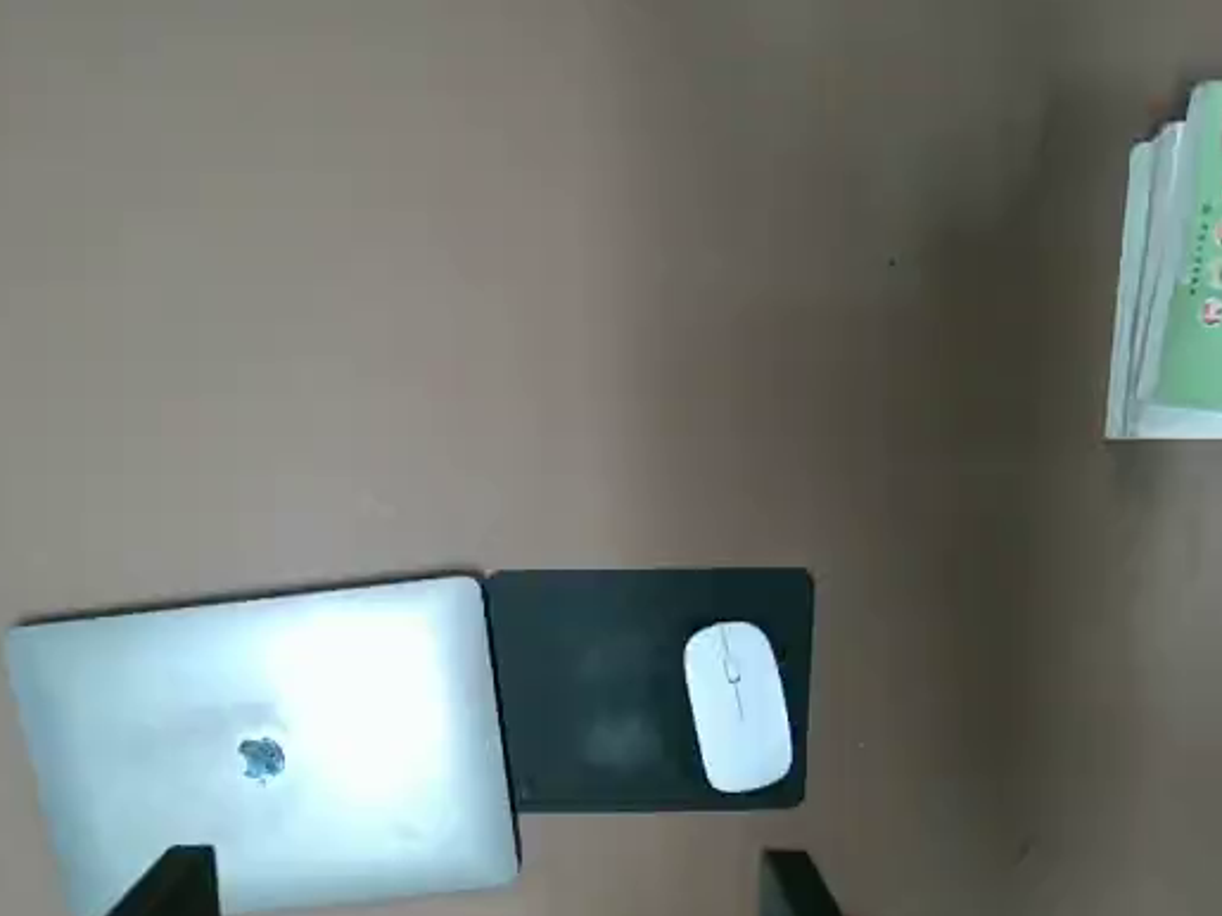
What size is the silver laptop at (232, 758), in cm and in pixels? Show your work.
Physical span ~ 30.2 cm
Edge pixels: (39, 780), (498, 728)
Apparent span = sqrt((498 - 39)**2 + (780 - 728)**2) = 462 px
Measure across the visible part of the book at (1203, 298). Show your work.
Physical span ~ 19.1 cm
Edge pixels: (1203, 86), (1203, 437)
Apparent span = 437 - 86 = 351 px
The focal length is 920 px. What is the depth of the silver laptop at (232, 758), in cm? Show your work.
Depth = focal length * physical span / apparent span = 920 * 30.2 / 462 = 60.1 cm
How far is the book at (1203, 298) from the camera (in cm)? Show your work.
Depth = focal length * physical span / apparent span = 920 * 19.1 / 351 = 50.1 cm
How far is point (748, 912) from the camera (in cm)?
62.7
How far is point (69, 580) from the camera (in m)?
0.581
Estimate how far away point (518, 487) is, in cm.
57.3
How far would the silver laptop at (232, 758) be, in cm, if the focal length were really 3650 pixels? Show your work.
Depth = focal length * physical span / apparent span = 3650 * 30.2 / 462 = 238.6 cm
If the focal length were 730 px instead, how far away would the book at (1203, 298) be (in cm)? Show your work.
Depth = focal length * physical span / apparent span = 730 * 19.1 / 351 = 39.7 cm
